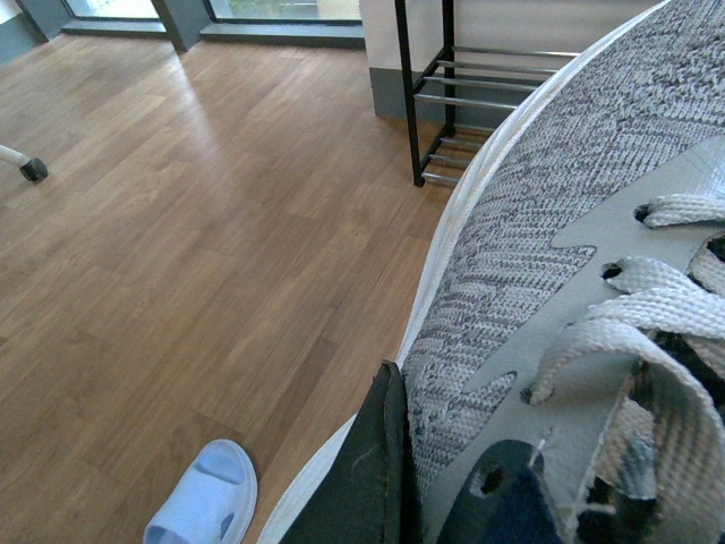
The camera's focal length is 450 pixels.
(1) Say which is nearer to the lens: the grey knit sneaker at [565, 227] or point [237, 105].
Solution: The grey knit sneaker at [565, 227]
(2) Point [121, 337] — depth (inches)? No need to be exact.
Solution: Around 31 in
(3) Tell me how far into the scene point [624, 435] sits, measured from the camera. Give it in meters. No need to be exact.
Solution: Around 0.06 m
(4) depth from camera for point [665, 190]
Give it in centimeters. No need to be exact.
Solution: Around 8 cm
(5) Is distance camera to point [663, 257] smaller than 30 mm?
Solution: No
